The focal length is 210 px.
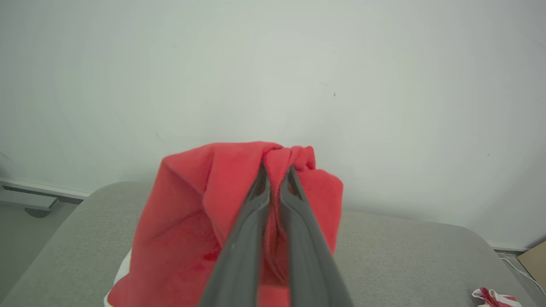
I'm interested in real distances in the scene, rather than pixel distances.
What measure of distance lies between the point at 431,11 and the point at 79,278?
73.0cm

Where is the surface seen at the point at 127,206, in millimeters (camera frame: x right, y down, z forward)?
(-269, 110, 383)

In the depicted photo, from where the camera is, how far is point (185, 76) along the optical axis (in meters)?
0.44

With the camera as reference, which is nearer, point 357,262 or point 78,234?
point 78,234

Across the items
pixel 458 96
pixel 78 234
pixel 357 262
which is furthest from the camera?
pixel 458 96

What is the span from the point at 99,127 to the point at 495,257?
112.7 cm

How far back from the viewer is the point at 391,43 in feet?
1.32

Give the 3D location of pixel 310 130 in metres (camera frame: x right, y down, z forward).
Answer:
(0.098, -0.043, 0.521)

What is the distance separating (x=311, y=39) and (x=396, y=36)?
16.8 cm

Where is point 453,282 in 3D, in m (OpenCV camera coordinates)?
(0.395, 0.294, 0.422)

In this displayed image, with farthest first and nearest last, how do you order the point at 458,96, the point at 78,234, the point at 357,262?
the point at 458,96 → the point at 357,262 → the point at 78,234

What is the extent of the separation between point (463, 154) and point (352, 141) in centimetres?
34.7

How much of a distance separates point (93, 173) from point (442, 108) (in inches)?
37.96

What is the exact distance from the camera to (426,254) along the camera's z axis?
466 millimetres

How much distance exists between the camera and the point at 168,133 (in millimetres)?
520

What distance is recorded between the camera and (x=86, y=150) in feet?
1.80

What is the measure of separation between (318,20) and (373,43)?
0.12 m

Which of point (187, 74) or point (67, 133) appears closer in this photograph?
point (187, 74)

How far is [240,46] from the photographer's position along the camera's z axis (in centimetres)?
40.2

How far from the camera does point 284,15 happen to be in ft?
1.22

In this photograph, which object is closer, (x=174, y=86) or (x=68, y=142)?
(x=174, y=86)

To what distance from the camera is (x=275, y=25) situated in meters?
0.38

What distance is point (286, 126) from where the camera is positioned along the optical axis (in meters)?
0.51
